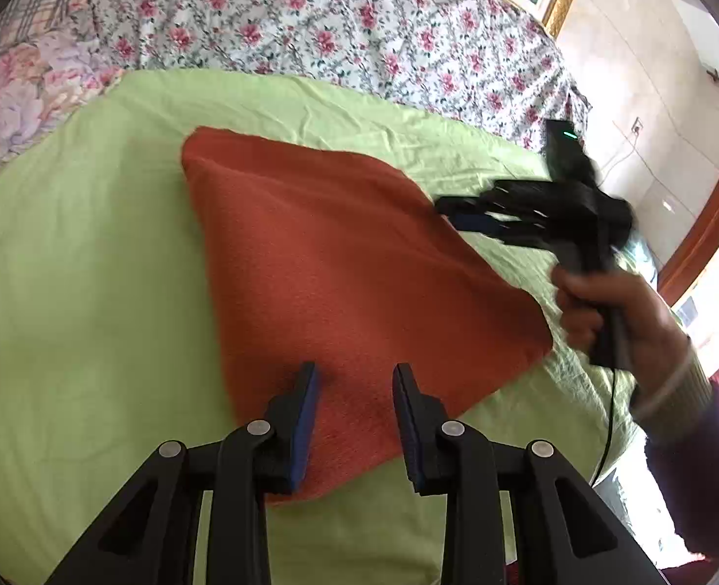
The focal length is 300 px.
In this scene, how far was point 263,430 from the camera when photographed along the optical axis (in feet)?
0.24

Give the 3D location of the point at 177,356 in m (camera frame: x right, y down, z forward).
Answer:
(-0.107, 0.037, 0.152)

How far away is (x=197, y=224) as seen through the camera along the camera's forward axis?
23.0 cm

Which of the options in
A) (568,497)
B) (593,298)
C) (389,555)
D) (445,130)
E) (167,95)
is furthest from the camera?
(445,130)

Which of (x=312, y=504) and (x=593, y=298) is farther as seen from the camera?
(x=593, y=298)

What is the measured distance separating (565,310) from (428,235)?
14.0cm

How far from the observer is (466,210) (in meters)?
0.26

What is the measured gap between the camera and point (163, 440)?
118mm

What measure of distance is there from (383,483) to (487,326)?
0.471 ft

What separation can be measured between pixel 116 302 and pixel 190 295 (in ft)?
0.18

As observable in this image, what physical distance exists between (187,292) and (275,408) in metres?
0.14

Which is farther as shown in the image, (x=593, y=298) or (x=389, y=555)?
(x=593, y=298)

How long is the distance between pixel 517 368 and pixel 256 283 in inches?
7.88

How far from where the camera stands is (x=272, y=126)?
38.5 centimetres

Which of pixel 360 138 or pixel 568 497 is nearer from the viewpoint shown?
pixel 568 497

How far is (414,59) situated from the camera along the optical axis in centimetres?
50.0

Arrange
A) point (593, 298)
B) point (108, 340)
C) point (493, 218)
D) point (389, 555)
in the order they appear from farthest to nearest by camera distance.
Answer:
point (493, 218), point (593, 298), point (108, 340), point (389, 555)

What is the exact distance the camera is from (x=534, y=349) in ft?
0.74

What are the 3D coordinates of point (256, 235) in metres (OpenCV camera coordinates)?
(-0.063, -0.035, 0.176)

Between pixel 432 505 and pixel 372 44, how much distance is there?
2.284 ft

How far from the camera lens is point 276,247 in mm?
178

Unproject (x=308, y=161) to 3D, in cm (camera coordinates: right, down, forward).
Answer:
(-5.2, -13.3, 28.4)

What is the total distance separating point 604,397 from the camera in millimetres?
218
